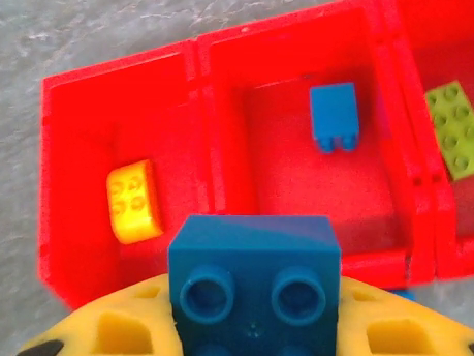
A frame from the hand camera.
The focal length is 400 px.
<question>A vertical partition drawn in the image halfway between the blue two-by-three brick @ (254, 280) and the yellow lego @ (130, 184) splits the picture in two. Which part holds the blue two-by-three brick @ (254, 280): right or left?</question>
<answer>Right</answer>
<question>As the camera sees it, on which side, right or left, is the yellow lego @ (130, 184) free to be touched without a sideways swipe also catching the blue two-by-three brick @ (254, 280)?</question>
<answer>Left</answer>
